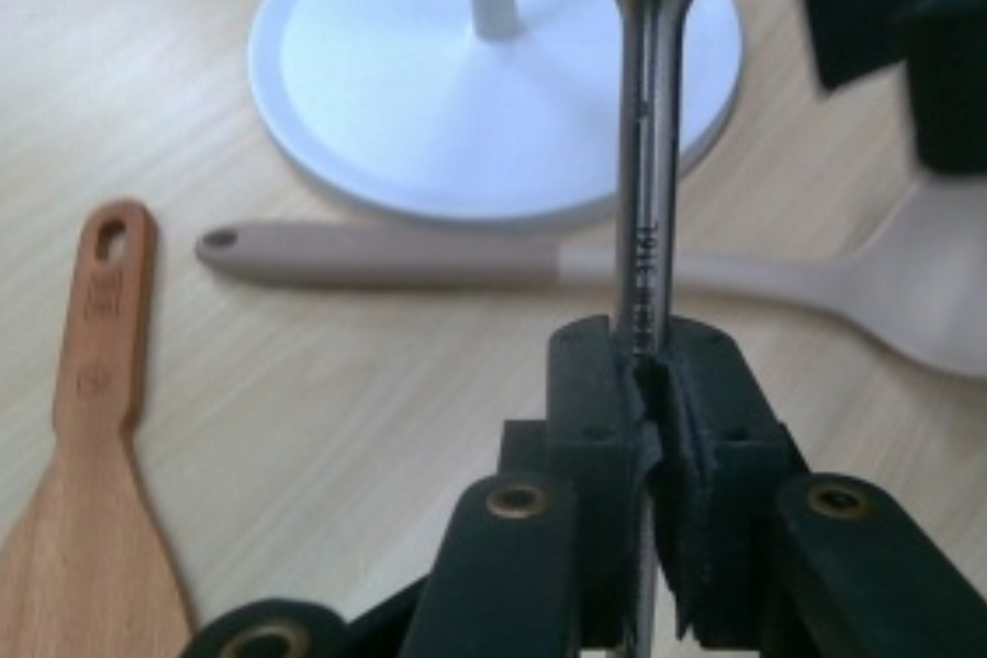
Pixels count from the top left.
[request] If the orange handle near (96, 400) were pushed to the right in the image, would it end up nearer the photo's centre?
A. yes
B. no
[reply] A.
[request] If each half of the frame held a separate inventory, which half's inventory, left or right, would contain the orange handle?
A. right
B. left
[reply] B.
